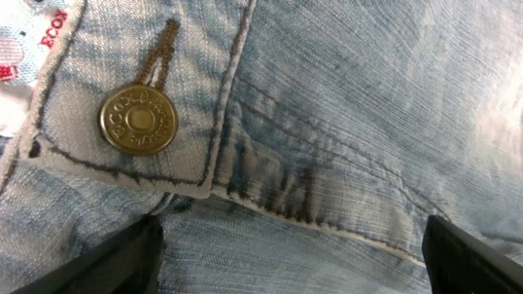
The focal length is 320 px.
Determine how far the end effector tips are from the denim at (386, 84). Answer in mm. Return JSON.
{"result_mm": 91}
